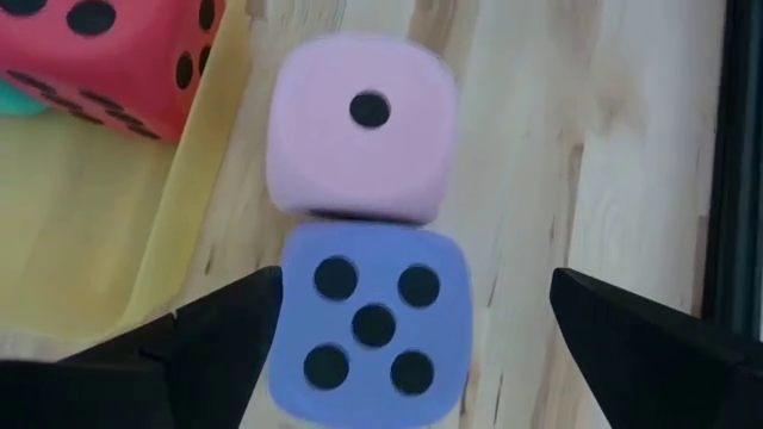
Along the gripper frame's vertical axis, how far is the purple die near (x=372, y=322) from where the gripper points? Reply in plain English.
The purple die near (x=372, y=322) is 0.035 meters down.

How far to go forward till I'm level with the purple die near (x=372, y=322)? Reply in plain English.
About 0.028 meters.

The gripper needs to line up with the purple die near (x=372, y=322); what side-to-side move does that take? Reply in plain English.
Something like 0.015 meters to the left.

